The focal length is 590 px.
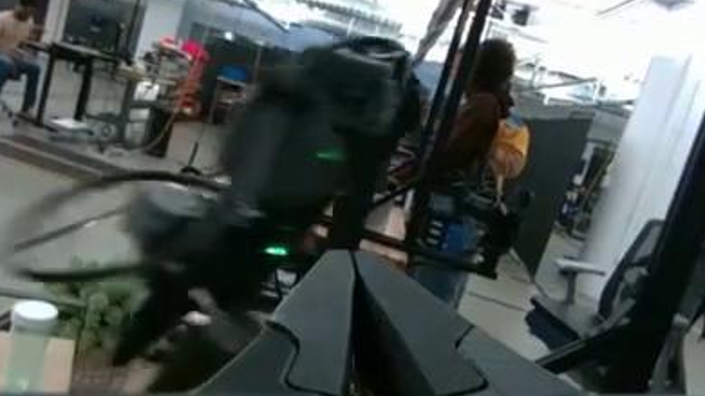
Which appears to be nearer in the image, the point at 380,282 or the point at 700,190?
the point at 380,282

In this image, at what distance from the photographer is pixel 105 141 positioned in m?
5.204

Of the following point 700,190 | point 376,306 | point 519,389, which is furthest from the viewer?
point 700,190

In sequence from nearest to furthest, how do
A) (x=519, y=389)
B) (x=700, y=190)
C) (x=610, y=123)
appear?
(x=519, y=389)
(x=700, y=190)
(x=610, y=123)

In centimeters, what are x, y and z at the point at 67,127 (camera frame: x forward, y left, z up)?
(500.5, 253.7, 62.5)

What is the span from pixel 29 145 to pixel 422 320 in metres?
5.321

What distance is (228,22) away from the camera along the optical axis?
505.9cm

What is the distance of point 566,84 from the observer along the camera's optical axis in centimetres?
493.4

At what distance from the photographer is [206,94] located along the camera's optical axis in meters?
5.183

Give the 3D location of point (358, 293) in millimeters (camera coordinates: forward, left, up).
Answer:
(88, -1, -14)

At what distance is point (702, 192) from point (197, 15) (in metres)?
4.970

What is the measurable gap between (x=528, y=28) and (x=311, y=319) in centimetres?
520.9

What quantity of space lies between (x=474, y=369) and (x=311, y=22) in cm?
524.6

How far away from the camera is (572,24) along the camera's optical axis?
15.835ft

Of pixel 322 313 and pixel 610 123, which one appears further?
pixel 610 123

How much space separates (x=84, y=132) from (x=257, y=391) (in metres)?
5.615

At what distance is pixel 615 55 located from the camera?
15.640ft

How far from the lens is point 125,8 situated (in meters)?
4.969

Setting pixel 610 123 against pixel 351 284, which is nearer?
pixel 351 284

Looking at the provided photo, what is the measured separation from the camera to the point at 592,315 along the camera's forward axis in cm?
284.6

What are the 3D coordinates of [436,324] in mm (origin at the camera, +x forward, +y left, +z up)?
(75, -10, -16)

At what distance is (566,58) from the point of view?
16.092 ft
